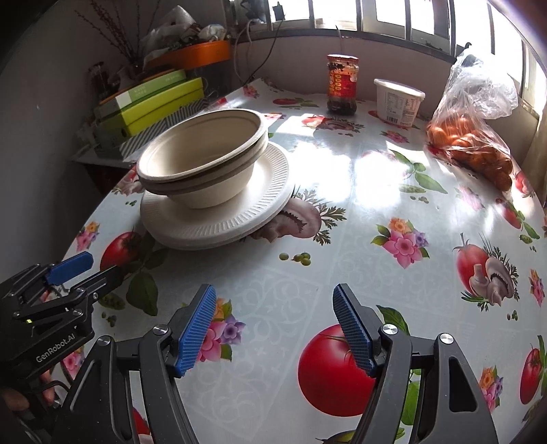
Would you say the red-labelled jar @ column 342, row 84 is behind the table @ column 375, row 211, depth-wise, from the camera's view?
Answer: yes
So how far is the white tub @ column 398, row 102 from the red-labelled jar @ column 342, row 84?
Answer: 0.121 m
How do the white tub @ column 398, row 102 and the point at column 357, row 209 compare, which is closer to the camera?
Answer: the point at column 357, row 209
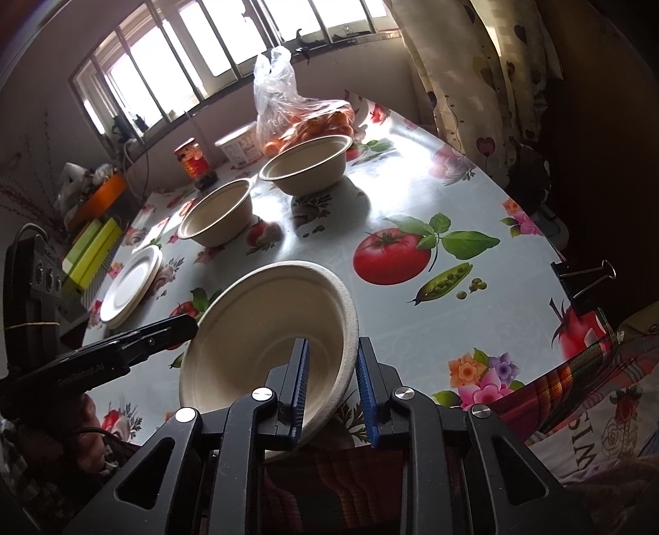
Would you say the point at column 370, row 269 is behind the beige paper bowl @ column 263, row 329, depth-wise, from the camera's view?
Answer: yes
So how far is the beige paper bowl @ column 263, row 329 from the point at column 292, row 494?
Answer: 0.123 m
How do the point at column 292, row 494 and the point at column 359, row 297 compare, which is closer to the camera?
Answer: the point at column 292, row 494
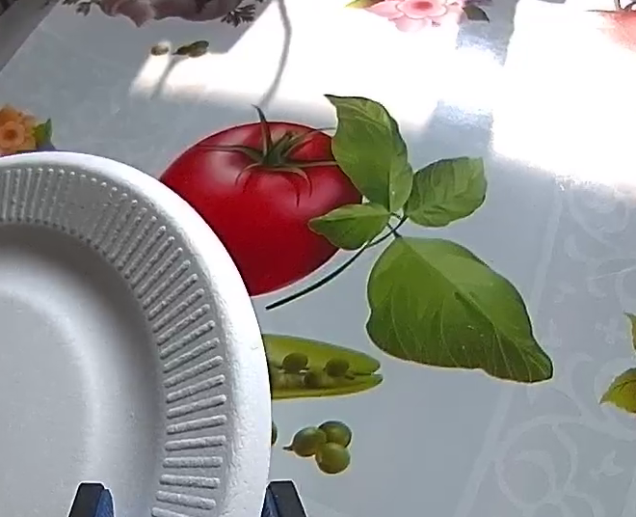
Would you say the point at column 336, row 421 is behind the point at column 442, row 50, depth-wise, from the camera's view?
Answer: no
So how far is the point at column 336, row 421 from the white foam plate @ column 7, row 404?
Answer: 0.086 m
How do the point at column 512, row 418 and the point at column 96, row 140 compare, which is closer to the camera?
Answer: the point at column 512, row 418
